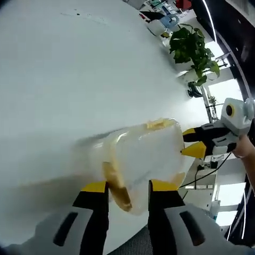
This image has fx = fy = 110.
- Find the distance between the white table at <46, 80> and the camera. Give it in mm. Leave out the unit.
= 122
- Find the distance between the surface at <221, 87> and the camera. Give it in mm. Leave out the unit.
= 2978
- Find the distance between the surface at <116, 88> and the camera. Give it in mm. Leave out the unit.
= 211
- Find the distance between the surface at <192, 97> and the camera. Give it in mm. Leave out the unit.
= 668
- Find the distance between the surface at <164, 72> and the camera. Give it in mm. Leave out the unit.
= 402
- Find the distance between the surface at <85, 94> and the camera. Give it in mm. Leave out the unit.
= 164
